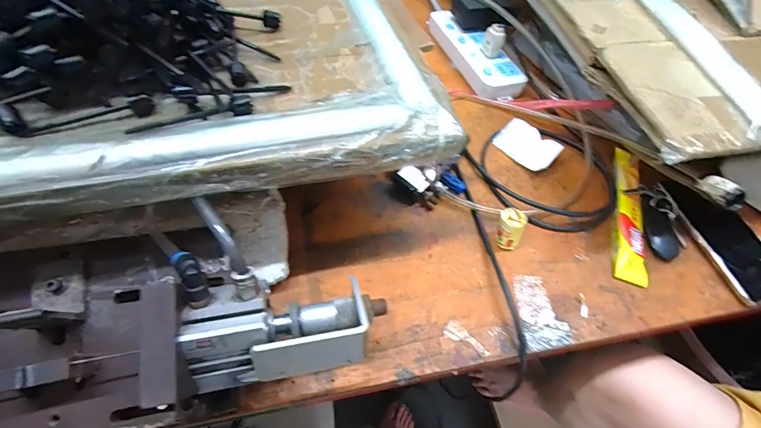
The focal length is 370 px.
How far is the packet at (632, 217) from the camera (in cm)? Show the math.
Edge pixels: (618, 147), (631, 284)
Physical size ≈ 16.3 cm
Size in the image = sqrt((631 - 618)^2 + (284 - 147)^2) = 138 px
Distance from the camera = focal length * physical size / size in the image = 370 * 16.3 / 138 = 43.7 cm
